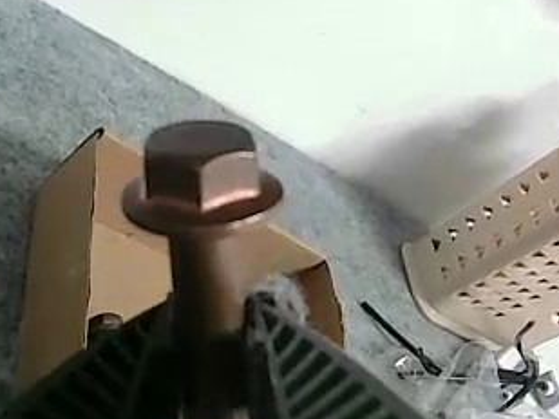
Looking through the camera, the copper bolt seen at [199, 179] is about 4.1 inches away.
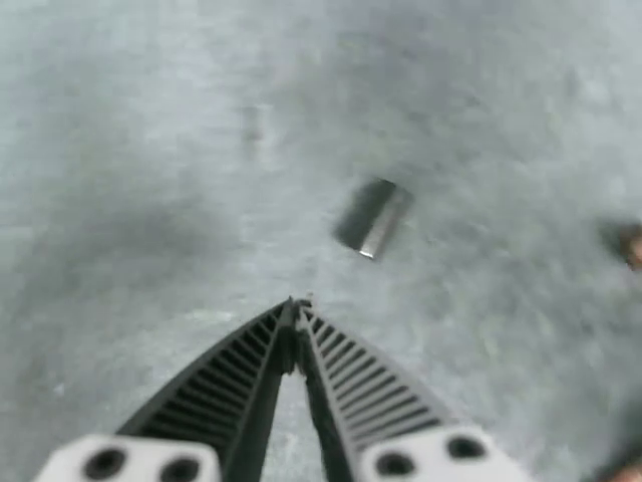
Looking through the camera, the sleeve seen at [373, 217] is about 8.1 inches away.
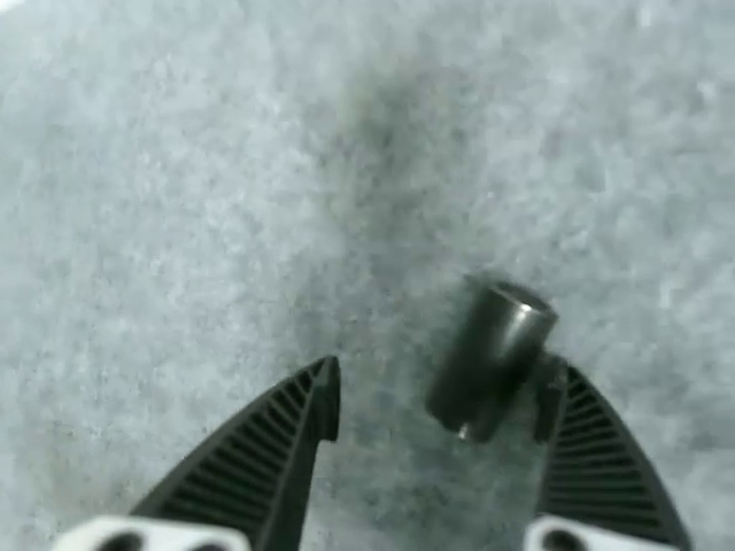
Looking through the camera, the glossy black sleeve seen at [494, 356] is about 4.4 inches away.
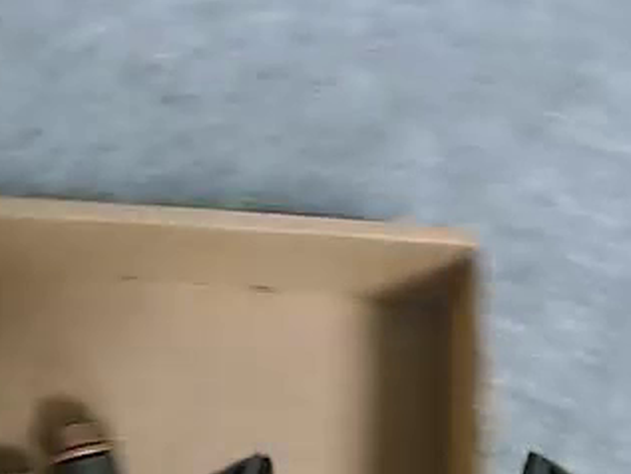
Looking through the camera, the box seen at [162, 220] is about 9.0 inches away.
